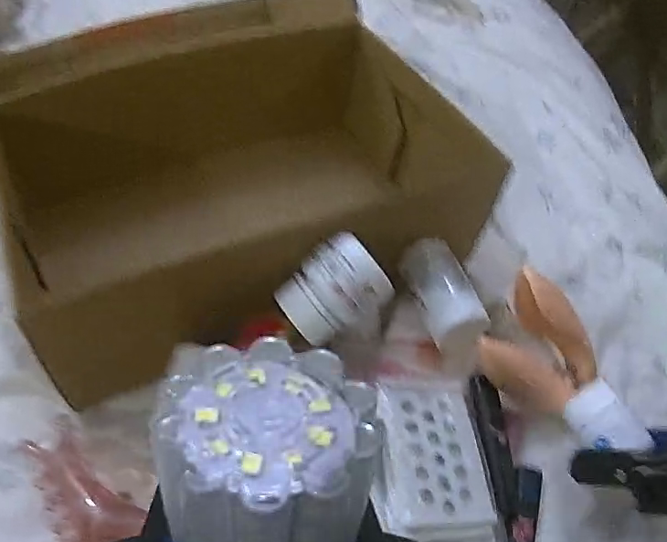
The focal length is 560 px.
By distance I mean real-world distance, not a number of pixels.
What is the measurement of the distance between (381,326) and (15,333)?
0.23 metres

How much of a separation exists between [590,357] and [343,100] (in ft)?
0.93

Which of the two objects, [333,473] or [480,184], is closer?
[333,473]

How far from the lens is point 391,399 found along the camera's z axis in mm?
280

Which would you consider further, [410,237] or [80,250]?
[80,250]

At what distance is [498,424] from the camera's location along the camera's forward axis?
0.29m

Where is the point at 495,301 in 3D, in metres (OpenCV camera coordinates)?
(0.114, 0.019, 0.383)

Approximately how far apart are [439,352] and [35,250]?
280mm

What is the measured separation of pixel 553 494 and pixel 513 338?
108 mm

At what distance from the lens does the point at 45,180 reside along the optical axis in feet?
1.21

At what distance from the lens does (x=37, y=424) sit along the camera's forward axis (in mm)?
277

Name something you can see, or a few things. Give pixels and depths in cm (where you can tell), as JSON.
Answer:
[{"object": "clear LED corn bulb", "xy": [262, 515]}, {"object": "brown cardboard box", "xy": [221, 177], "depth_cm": 42.5}]

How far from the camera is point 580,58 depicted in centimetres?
62.0

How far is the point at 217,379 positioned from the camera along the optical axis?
3.50 inches

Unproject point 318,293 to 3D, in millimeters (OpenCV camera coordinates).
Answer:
(-7, 11, 271)

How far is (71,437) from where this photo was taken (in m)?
0.28

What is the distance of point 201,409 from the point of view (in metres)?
0.08

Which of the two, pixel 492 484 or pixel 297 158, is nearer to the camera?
pixel 492 484
